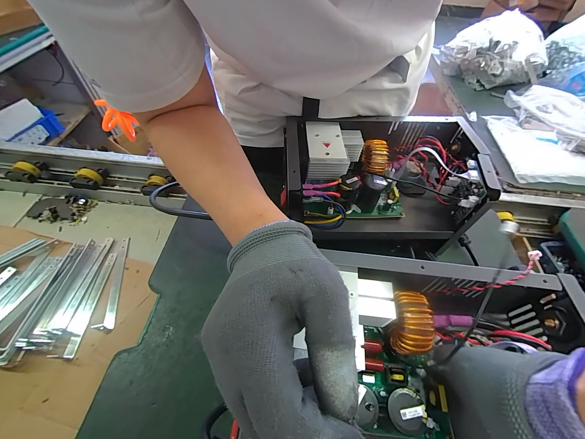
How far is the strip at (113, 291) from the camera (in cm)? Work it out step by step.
Edges: (129, 238), (97, 330)
Physical size ≈ 17.6 cm
Apparent size = √((129 - 97)² + (330 - 238)²) = 97 px
Focal length ≈ 260 px
Distance from the camera = focal length · physical size / apparent size = 260 · 17.6 / 97 = 47.2 cm
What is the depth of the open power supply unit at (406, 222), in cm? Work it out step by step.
Edges: (283, 188), (500, 187)
Physical size ≈ 33.4 cm
Apparent size = √((500 - 283)² + (188 - 187)²) = 217 px
Distance from the camera = focal length · physical size / apparent size = 260 · 33.4 / 217 = 40.0 cm
